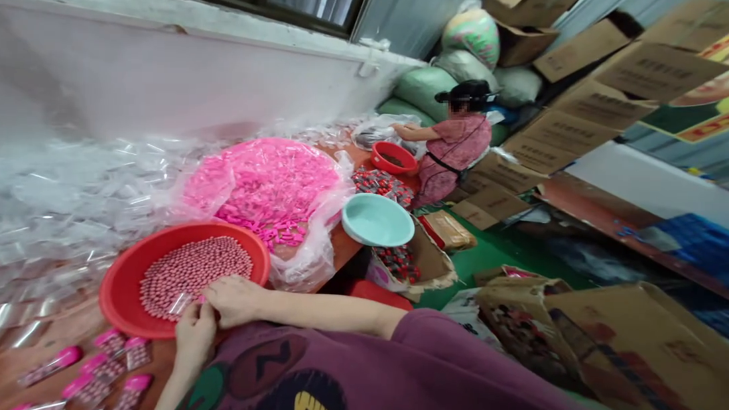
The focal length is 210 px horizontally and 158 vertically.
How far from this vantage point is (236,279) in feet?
1.300

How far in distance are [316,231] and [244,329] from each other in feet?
1.265

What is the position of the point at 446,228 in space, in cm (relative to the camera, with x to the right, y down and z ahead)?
(54.3, 20.2, 156.2)

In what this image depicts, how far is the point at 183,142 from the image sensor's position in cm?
72.3

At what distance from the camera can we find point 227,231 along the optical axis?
0.592 metres

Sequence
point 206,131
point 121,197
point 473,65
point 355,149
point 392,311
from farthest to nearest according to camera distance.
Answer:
point 473,65 → point 355,149 → point 206,131 → point 121,197 → point 392,311

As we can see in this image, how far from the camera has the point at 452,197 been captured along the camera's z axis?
8.565 feet

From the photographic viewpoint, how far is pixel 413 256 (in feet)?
4.439

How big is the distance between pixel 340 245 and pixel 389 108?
171.0 centimetres

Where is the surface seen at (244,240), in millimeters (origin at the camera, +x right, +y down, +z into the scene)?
(-361, 144, 601)

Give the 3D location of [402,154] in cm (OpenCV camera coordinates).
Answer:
(24.0, -43.1, 137.9)

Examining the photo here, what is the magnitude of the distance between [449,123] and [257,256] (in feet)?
3.886

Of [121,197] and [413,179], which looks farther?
[413,179]

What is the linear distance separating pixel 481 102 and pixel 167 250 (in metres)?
1.551

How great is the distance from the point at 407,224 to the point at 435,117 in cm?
137.3

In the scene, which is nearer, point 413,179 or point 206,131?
point 206,131

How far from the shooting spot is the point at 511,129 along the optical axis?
2.591 meters

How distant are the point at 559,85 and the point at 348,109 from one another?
2.304 metres

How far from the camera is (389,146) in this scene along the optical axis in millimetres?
1343

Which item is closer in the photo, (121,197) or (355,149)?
(121,197)

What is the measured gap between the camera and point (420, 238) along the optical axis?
1.294 metres

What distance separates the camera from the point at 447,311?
5.436 feet

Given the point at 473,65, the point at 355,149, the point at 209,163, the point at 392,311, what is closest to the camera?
the point at 392,311
